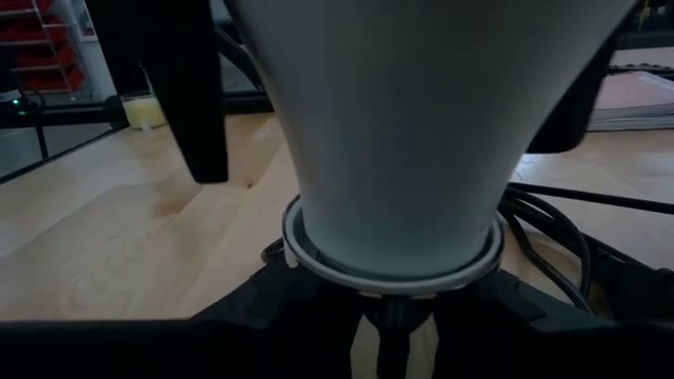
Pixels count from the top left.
How long is a straight line from the fingertips to the lightbulb at <395, 137>?
a: 1 cm
b: 2 cm
c: 6 cm
d: 3 cm
Answer:
c
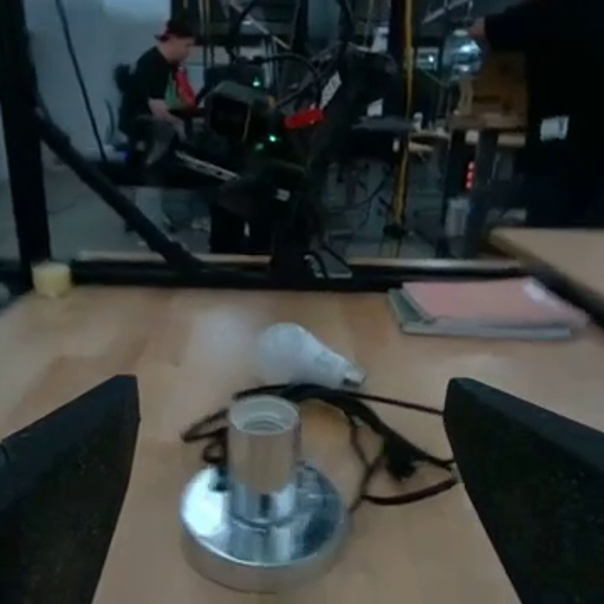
How long is a straight line from the fingertips to the socket at <264, 487>?
a: 21 cm
b: 34 cm
Answer:
a
